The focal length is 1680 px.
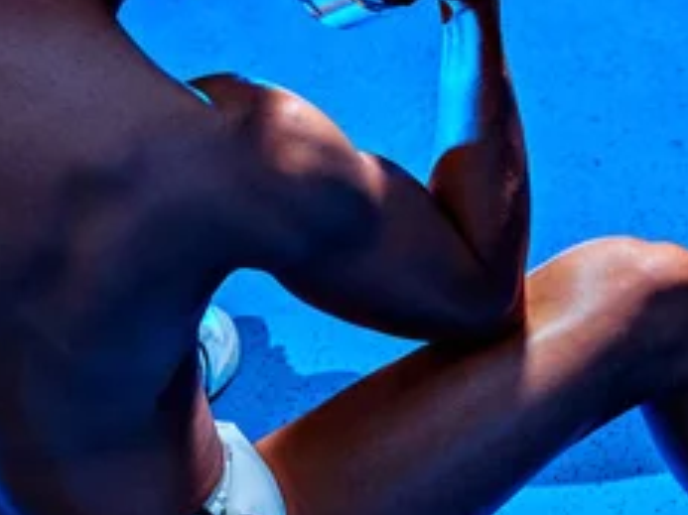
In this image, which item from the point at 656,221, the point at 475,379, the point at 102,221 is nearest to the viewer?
the point at 102,221

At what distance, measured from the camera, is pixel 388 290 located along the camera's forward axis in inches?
52.1

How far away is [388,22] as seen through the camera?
2.61 metres

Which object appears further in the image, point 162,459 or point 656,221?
point 656,221

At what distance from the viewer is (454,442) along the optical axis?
144cm

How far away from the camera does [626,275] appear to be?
146 centimetres

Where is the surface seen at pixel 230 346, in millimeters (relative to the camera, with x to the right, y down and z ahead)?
(-147, 115, 2181)

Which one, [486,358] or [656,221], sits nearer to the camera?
[486,358]

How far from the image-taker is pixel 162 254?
1211 mm

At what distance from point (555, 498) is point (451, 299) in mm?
664

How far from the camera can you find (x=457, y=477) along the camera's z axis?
144 cm

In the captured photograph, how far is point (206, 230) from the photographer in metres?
1.22

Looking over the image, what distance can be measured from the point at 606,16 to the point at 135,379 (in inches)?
54.3

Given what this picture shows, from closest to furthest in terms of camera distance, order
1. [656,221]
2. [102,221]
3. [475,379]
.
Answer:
[102,221], [475,379], [656,221]

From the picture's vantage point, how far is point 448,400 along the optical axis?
1447 millimetres

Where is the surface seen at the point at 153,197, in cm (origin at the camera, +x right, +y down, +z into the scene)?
(-14, -4, 119)

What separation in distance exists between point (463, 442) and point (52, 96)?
1.59ft

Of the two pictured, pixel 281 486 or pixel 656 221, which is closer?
pixel 281 486

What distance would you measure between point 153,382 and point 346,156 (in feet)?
0.75

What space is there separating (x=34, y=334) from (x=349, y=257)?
0.80 feet

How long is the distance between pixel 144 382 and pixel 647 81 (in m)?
1.26

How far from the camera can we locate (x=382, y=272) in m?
1.31

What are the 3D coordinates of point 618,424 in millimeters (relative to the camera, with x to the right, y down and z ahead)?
(325, 198, 2023)
